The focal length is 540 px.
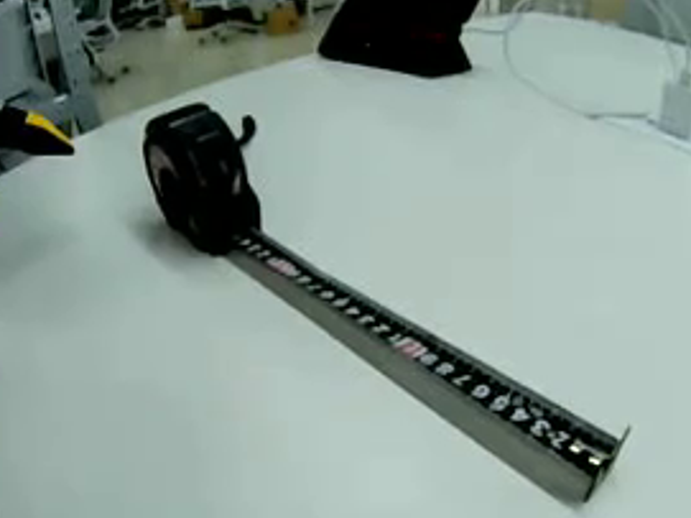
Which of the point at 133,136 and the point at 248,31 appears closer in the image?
the point at 133,136

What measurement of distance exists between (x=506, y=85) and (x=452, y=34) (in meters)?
0.11

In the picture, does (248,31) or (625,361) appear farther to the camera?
(248,31)

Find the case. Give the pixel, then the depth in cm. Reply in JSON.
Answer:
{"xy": [205, 169], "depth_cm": 31.4}

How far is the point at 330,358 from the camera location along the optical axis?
24.9 centimetres

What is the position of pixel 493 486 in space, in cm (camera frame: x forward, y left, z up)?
(18.5, -5.5, -8.5)

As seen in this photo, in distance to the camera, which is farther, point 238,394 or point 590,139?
point 590,139

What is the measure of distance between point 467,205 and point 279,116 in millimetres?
252

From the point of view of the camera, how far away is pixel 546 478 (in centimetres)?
18.4

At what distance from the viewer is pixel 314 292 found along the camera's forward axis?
0.28m

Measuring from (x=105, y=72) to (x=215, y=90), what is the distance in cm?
365.1

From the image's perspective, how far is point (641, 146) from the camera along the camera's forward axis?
415mm

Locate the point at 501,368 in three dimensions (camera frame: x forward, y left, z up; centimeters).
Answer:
(23.2, -7.0, -4.9)

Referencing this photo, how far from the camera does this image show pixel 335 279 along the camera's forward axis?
0.29 m

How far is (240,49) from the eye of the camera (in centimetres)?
355.9

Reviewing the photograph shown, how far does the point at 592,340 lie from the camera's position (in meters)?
0.24

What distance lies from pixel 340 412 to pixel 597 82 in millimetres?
531

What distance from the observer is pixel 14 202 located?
1.493ft
